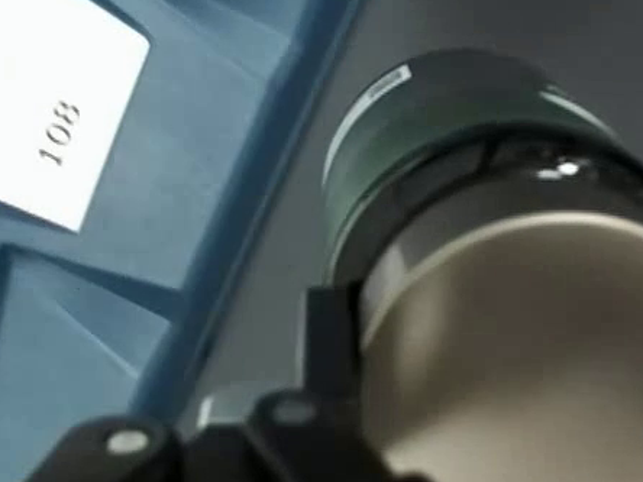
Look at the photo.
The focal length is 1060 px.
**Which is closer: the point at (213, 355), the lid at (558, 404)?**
The lid at (558, 404).

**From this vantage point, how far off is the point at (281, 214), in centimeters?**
~42.2 centimeters.

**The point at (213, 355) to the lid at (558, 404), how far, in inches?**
~12.2 inches.

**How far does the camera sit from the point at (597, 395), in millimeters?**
~146 millimeters.

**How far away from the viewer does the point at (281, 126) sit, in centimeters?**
~32.9 centimeters.

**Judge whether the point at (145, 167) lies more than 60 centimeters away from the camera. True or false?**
False.

